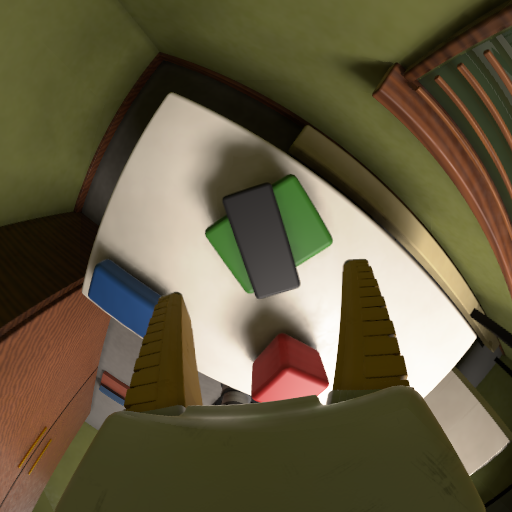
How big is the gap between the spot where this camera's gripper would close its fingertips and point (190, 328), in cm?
5.9

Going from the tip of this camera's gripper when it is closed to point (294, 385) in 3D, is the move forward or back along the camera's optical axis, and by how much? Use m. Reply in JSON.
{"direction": "forward", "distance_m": 0.229}

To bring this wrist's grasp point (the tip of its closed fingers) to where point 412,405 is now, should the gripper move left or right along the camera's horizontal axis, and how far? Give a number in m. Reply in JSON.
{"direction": "right", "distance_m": 0.027}

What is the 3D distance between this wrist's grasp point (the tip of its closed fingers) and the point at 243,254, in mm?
190

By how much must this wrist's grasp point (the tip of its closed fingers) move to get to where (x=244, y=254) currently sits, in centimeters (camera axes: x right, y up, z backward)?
(-2.4, 3.1, -18.5)

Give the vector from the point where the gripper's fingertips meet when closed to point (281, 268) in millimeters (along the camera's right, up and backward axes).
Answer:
(35, 8, -190)

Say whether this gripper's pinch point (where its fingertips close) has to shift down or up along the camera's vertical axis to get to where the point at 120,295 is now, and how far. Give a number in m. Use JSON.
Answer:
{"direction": "down", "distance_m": 0.058}

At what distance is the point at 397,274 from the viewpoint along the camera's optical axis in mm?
467

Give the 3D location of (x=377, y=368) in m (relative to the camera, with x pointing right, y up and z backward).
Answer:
(0.037, -0.034, -0.056)

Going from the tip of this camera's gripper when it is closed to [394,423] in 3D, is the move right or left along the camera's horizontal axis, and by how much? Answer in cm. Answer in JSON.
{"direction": "right", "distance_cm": 2.1}

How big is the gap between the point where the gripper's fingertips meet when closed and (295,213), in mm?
213

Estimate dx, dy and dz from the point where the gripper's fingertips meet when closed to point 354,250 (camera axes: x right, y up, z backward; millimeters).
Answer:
(207, 40, -287)

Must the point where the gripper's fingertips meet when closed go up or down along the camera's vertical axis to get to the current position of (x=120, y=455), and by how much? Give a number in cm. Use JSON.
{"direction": "down", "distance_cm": 1.7}

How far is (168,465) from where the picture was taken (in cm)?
2.9

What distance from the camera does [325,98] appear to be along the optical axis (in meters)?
0.738

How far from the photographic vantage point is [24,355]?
48.5cm

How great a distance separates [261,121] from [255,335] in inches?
45.42

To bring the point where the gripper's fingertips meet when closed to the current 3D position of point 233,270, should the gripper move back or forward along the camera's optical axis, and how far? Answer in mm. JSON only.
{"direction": "forward", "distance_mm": 209}

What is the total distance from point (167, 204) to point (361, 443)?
1.561ft

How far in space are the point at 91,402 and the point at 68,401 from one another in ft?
3.648
